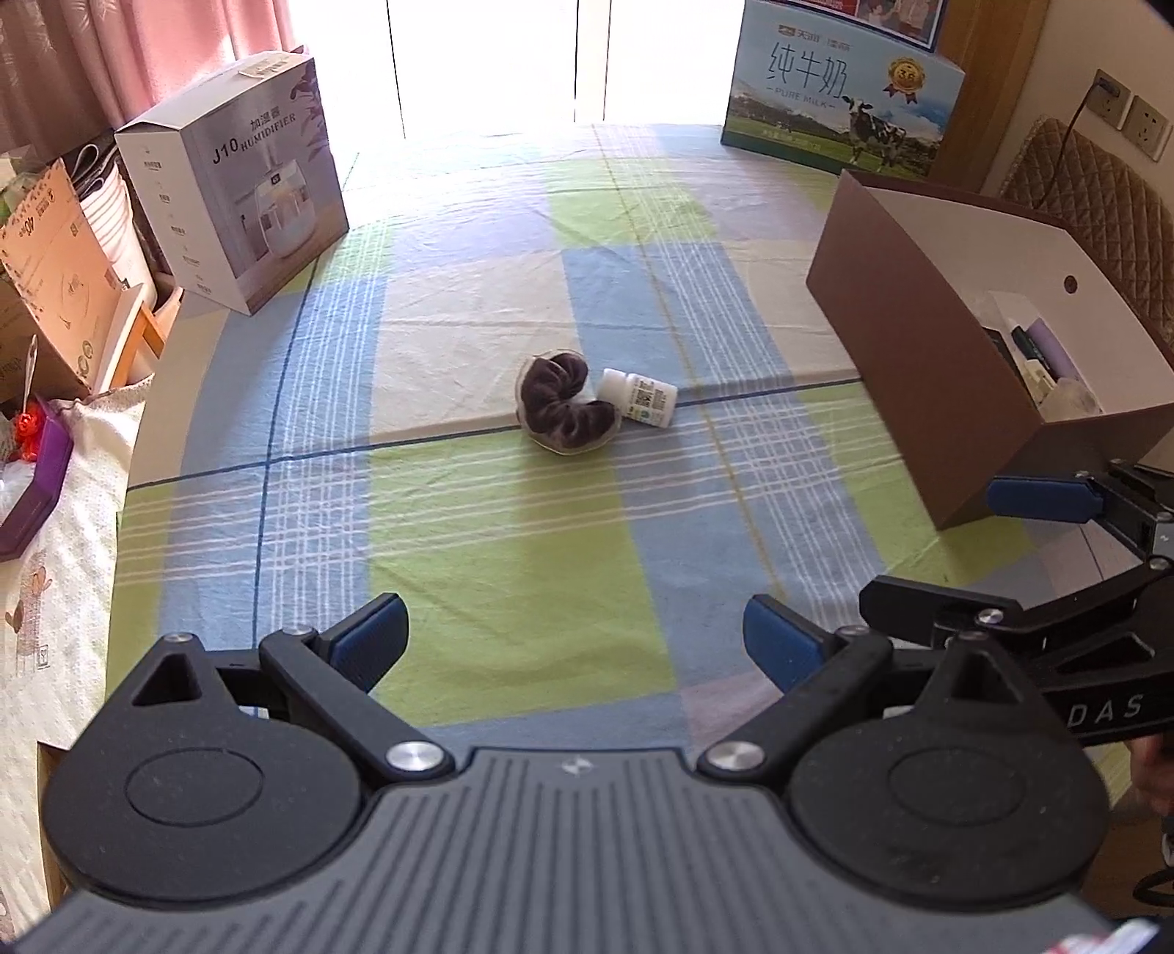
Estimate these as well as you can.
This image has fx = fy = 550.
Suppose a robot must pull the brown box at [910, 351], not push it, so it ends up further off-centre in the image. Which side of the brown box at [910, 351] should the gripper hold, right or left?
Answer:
Right
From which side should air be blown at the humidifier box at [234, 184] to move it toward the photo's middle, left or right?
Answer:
Left
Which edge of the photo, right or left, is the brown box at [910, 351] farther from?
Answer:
Left
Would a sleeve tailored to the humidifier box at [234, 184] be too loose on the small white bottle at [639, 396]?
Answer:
Yes
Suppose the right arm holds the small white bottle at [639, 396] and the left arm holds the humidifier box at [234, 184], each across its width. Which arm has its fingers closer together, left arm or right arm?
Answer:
Right arm
